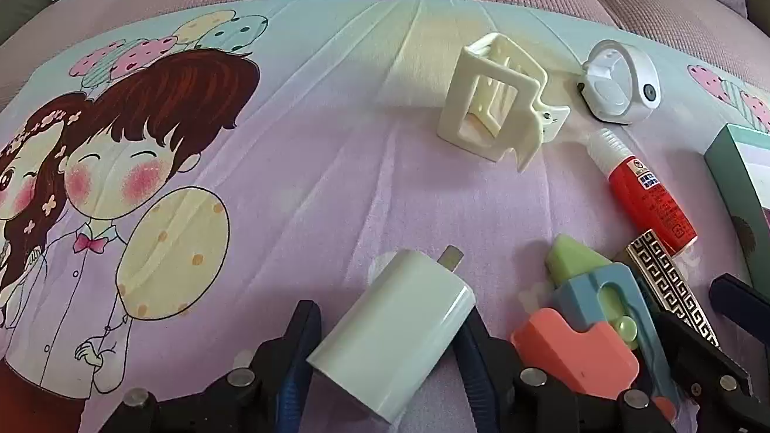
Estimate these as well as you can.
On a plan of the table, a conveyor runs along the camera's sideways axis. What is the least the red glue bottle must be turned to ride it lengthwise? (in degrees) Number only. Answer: 65
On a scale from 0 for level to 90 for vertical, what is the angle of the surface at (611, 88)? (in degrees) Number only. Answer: 15
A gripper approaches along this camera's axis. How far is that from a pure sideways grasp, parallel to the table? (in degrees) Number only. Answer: 58
